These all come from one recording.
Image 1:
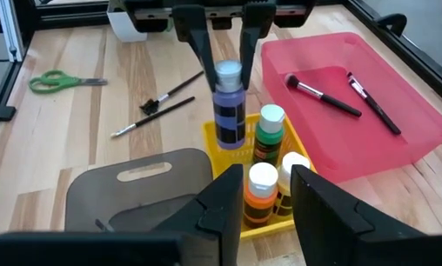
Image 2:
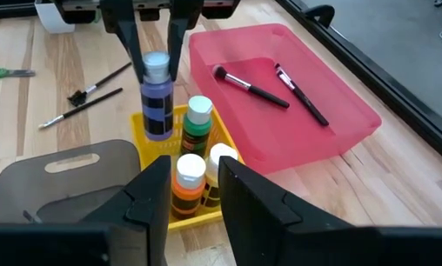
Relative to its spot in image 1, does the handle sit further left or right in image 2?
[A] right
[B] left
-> B
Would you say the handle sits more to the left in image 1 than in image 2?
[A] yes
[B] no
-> B
